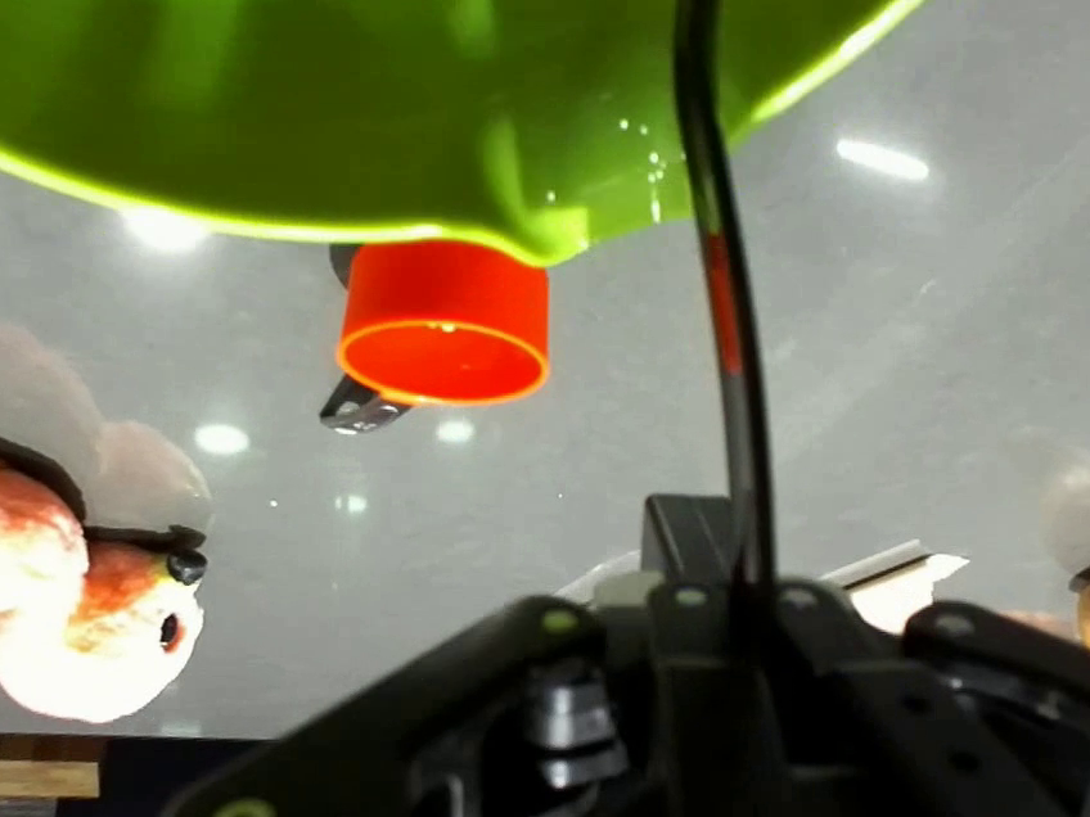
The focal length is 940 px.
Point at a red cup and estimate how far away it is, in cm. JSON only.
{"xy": [449, 320], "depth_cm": 25.0}
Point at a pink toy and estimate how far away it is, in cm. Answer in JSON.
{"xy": [9, 564], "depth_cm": 35.3}
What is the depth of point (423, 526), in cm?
45.0
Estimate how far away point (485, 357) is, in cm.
30.6
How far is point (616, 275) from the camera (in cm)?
30.7
